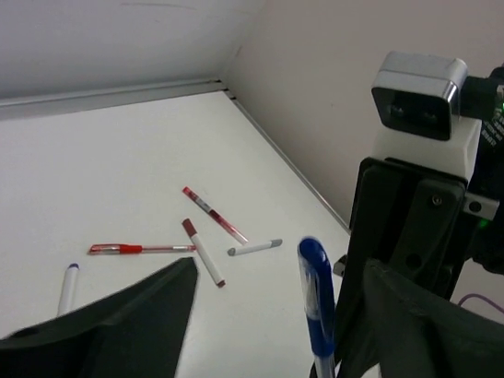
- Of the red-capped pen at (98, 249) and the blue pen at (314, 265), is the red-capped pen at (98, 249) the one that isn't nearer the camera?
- yes
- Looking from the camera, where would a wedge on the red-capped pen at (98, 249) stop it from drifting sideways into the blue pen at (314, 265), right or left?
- right
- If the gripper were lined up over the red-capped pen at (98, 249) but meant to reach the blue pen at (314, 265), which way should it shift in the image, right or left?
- right
